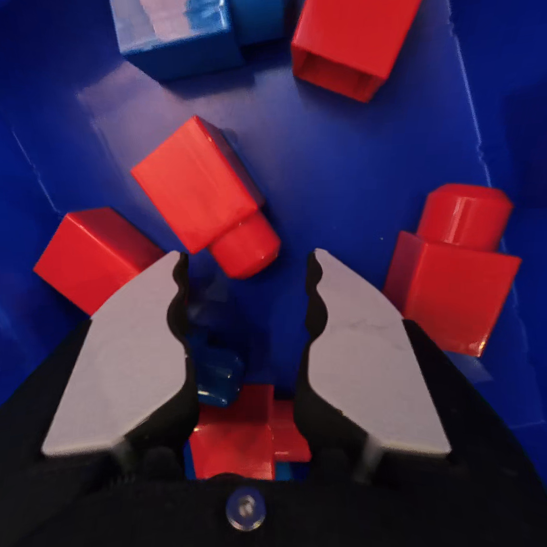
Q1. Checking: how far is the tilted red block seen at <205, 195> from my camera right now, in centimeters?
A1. 11.3

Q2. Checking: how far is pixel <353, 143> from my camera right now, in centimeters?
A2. 13.8

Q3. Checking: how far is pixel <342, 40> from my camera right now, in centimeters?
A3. 10.1

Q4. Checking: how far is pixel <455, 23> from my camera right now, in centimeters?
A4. 12.4

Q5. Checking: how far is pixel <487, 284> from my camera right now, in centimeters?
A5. 11.7

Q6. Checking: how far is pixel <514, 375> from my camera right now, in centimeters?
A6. 16.0

